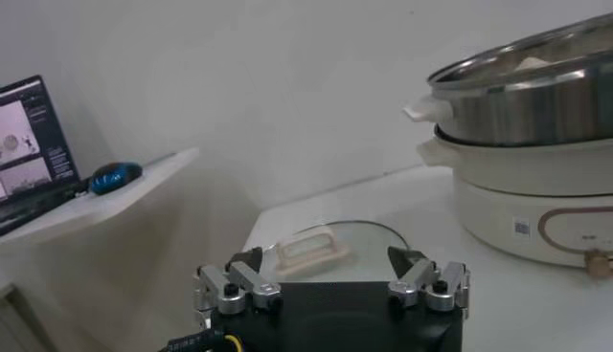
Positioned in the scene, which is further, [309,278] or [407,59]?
[407,59]

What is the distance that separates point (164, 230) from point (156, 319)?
1.053 ft

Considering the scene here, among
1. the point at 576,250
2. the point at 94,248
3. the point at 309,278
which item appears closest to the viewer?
the point at 576,250

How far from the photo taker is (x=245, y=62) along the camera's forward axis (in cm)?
69.7

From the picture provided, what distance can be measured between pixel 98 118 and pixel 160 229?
0.319m

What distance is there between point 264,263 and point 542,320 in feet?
1.285

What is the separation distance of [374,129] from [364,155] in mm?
64

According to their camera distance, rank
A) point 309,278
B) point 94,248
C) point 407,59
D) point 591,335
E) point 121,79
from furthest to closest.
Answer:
point 94,248
point 121,79
point 407,59
point 309,278
point 591,335

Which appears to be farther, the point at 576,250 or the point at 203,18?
the point at 203,18

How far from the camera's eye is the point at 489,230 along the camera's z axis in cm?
38.2

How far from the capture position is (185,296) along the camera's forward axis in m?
0.917

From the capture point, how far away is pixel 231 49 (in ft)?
2.264

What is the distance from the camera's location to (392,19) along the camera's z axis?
64.6 centimetres

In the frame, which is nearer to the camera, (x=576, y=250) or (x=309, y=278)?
(x=576, y=250)

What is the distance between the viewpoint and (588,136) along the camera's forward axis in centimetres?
26.8

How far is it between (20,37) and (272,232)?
2.410 feet

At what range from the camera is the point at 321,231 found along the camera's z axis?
0.462 meters

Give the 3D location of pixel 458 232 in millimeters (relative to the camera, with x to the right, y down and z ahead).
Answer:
(217, 79, 456)

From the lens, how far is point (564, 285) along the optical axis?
31.8cm

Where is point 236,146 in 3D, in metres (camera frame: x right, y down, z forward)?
(-0.177, -0.078, 0.760)

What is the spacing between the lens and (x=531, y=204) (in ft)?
1.059

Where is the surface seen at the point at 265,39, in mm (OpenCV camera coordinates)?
(-95, -301, 678)

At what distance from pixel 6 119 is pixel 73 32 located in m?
0.255
